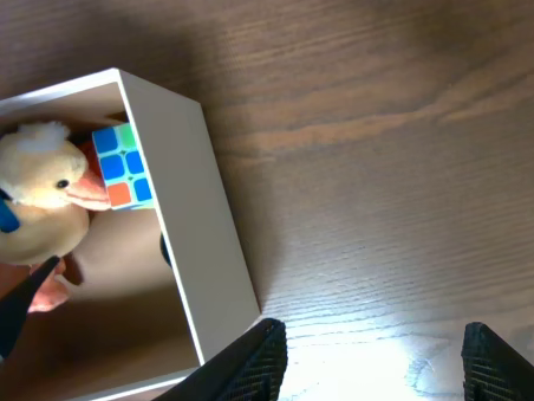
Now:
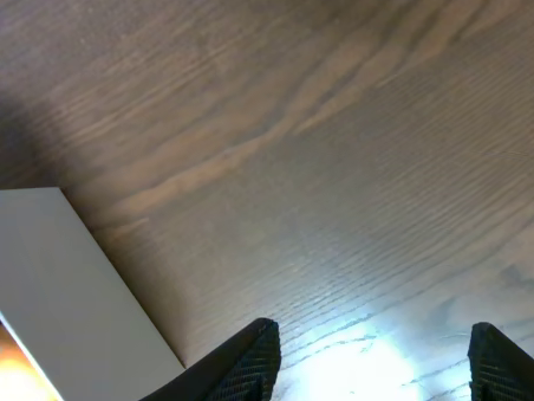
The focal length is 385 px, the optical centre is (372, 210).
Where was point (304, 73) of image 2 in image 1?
[469, 67]
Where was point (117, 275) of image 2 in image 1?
[228, 203]
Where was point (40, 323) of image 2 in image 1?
[180, 226]
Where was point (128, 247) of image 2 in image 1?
[245, 180]
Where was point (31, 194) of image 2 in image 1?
[184, 102]
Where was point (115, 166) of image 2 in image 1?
[260, 99]
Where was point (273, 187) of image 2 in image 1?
[404, 165]
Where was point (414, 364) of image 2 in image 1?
hidden
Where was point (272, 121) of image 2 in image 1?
[424, 102]
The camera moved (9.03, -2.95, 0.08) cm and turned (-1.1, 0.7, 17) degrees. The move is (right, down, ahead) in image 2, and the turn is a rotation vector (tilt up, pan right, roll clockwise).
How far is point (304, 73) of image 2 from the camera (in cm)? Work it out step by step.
Match in image 1: (469, 67)
Lens distortion: small
Corrected for the turn = (469, 67) rotated by (1.1, -0.7, -17) degrees = (417, 37)
Parallax in x = 417 - 304 = 113 px
Pixels from centre = 417 - 372 = 45 px
Depth = (focal length * move right - pixels from centre * move ahead) / parallax = (385 * 9.03 - 45 * 0.08) / 113 = (3476.55 - 3.6) / 113 = 3472.95 / 113 = 30.7 cm
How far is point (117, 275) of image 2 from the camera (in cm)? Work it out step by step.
Match in image 1: (228, 203)
Lens distortion: small
Corrected for the turn = (228, 203) rotated by (1.1, -0.7, -17) degrees = (226, 239)
Parallax in x = 226 - 117 = 109 px
Pixels from centre = 226 - 372 = -146 px
Depth = (focal length * move right - pixels from centre * move ahead) / parallax = (385 * 9.03 - (-146) * 0.08) / 109 = (3476.55 - (-11.68)) / 109 = 3488.23 / 109 = 32.0 cm
